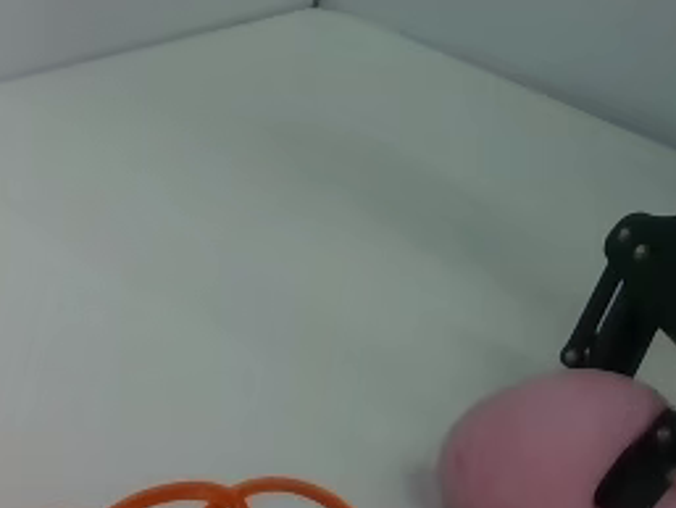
Tell me which of the spot at pixel [437, 482] and the spot at pixel [359, 148] is more distant from the lens.
(A) the spot at pixel [359, 148]
(B) the spot at pixel [437, 482]
=> (A) the spot at pixel [359, 148]
Roughly how far is the spot at pixel [359, 148] from the spot at pixel [224, 125] in the actual scene?
(A) 61 millimetres
(B) 247 millimetres
(C) 97 millimetres
(D) 155 millimetres
=> (A) 61 millimetres
From where this photo was taken, how far away is the spot at pixel [224, 125]?
(A) 688 millimetres
(B) 346 millimetres
=> (A) 688 millimetres
how far away is the spot at pixel [645, 46] from the camera in this shot
(A) 839 millimetres
(B) 518 millimetres
=> (A) 839 millimetres
From where this photo was taken, how far away is the spot at pixel [440, 304]?
(A) 934 millimetres
(B) 581 millimetres
(C) 361 millimetres
=> (B) 581 millimetres
For this image, is the spot at pixel [190, 177] less than 300 millimetres away from the camera?
(A) No
(B) Yes
=> (A) No
At what distance from the camera does the spot at pixel [169, 61] appear?
(A) 743 millimetres
(B) 1045 millimetres
=> (A) 743 millimetres
Estimate how far the spot at pixel [190, 177] lies from the spot at pixel [437, 482] in the physical scene.
(A) 832 millimetres
(B) 105 millimetres
(C) 418 millimetres
(D) 210 millimetres
=> (D) 210 millimetres
